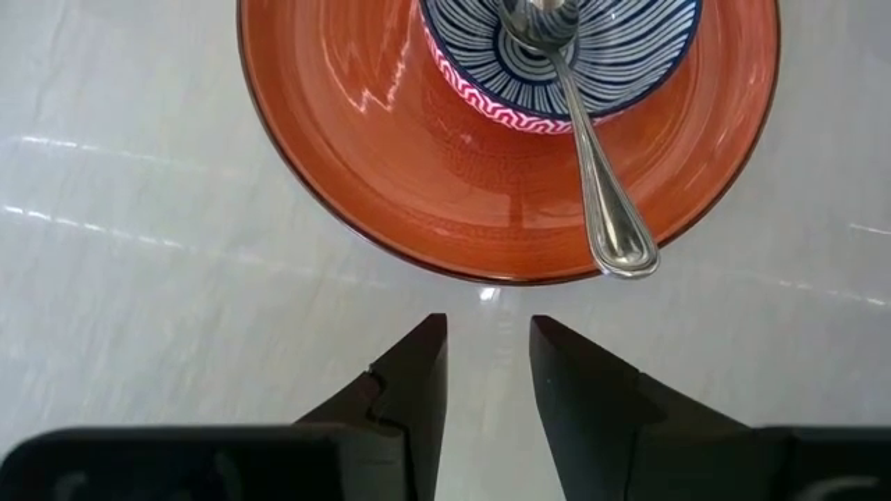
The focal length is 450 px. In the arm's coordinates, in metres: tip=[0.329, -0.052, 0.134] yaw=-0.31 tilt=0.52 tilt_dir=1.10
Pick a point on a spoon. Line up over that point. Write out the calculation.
Spoon: at (585, 167)
Spot straight below the gripper: (447, 331)
Offset right in the image ≈ 0.040 m
Offset up in the image ≈ 0.056 m
Image right, in the arm's axes = (cos(yaw), sin(yaw)) = (cos(-0.31), sin(-0.31)) = (0.952, -0.305)
Image up, in the arm's axes = (-sin(yaw), cos(yaw)) = (0.305, 0.952)
Move = offset right · image right + offset up · image up = 0.040 · (0.952, -0.305) + 0.056 · (0.305, 0.952) = (0.055, 0.041) m
Goal = tip + move = (0.329, -0.052) + (0.055, 0.041) = (0.384, -0.011) m
Length of the move = √(0.055² + 0.041²) = 0.069 m
Lined up before moving (within 0.02 m)? 0.069 ≥ 0.02, so no
